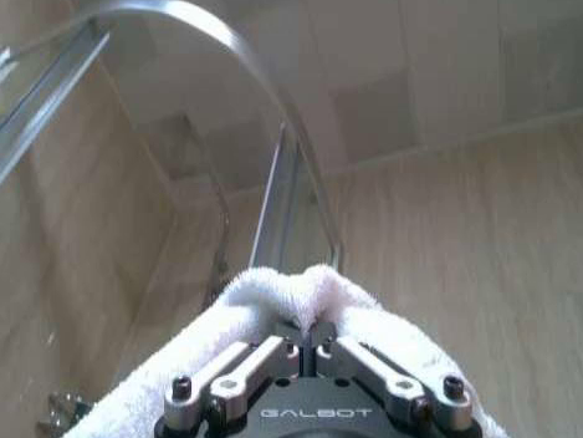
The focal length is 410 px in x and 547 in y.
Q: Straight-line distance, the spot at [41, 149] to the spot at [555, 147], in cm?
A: Around 153.9 centimetres.
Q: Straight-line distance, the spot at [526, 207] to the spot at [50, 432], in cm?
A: Around 141.5 centimetres.
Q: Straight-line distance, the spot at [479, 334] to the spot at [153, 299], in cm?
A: Around 105.7 centimetres.
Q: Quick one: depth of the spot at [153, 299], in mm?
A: Around 1455 millimetres.
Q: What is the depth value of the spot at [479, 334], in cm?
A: Around 101.5 centimetres.
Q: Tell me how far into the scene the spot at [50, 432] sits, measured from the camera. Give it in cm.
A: Around 110.7 centimetres.
